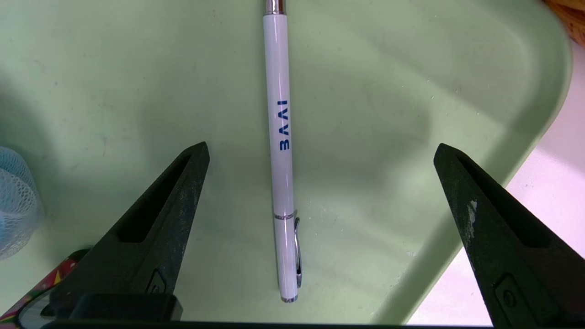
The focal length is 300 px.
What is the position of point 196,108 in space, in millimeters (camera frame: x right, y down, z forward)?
(-42, -24, 125)

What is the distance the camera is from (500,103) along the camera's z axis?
13.7 centimetres

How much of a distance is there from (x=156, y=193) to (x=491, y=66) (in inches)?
5.75

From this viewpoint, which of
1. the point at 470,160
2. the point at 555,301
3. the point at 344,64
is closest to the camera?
the point at 555,301

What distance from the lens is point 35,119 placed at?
120 mm

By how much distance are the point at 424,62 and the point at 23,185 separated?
6.62 inches

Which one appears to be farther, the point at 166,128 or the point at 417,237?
the point at 417,237

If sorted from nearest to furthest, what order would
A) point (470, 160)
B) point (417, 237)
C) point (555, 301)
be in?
1. point (555, 301)
2. point (470, 160)
3. point (417, 237)

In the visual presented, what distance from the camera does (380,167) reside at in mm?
140

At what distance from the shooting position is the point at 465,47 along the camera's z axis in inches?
5.04

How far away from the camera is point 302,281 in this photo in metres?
0.15

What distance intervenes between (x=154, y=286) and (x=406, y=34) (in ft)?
0.42

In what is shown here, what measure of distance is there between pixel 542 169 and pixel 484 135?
0.04 meters

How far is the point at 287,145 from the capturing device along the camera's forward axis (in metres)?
0.13

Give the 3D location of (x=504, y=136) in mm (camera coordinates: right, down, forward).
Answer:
(100, -14, 140)

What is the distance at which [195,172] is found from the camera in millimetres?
103

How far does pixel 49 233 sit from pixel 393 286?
6.74 inches

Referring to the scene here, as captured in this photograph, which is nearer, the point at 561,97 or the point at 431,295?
the point at 561,97

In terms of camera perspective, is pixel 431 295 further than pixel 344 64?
Yes

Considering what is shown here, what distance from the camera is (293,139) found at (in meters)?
0.13

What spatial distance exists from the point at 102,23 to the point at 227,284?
0.420ft

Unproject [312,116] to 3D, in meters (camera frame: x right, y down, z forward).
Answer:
(0.008, -0.022, 0.130)

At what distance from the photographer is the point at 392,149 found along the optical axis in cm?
13.8
